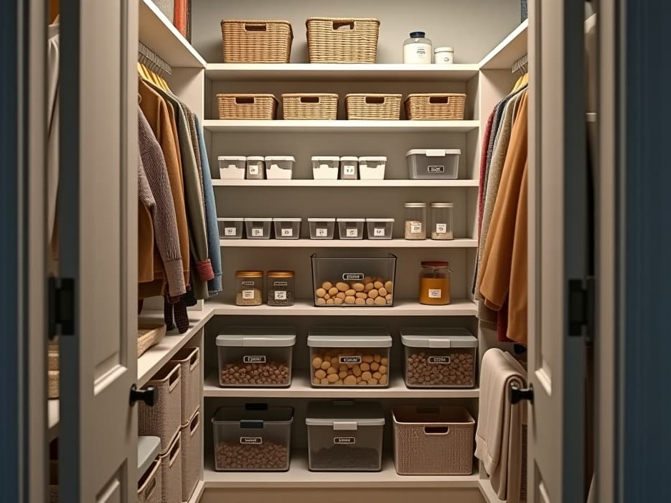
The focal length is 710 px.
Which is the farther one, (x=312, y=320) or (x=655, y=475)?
(x=312, y=320)

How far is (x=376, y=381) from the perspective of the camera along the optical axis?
3317 mm

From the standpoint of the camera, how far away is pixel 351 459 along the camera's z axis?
335 centimetres

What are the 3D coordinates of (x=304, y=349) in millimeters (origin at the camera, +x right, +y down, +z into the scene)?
(-165, 513, 3724)

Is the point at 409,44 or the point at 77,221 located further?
the point at 409,44

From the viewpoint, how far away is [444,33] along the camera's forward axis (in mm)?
3641

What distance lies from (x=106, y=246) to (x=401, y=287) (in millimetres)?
2435

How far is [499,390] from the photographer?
8.41 feet

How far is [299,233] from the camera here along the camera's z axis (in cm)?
357

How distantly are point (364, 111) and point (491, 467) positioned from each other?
1.70 m

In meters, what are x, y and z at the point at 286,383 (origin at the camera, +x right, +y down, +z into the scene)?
(-0.23, 0.62, 3.32)

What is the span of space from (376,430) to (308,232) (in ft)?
3.53

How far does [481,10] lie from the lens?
3.62 m

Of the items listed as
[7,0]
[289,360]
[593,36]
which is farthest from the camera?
[289,360]

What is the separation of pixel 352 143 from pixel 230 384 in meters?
1.36

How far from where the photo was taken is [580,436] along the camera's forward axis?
122cm

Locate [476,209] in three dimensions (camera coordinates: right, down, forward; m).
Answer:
(0.68, -0.20, 3.40)

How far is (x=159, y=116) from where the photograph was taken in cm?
242

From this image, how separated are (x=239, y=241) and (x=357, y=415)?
101 centimetres

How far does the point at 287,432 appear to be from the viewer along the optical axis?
3349 mm

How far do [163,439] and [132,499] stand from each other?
81 cm

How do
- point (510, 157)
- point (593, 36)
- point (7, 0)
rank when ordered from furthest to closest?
point (510, 157), point (593, 36), point (7, 0)
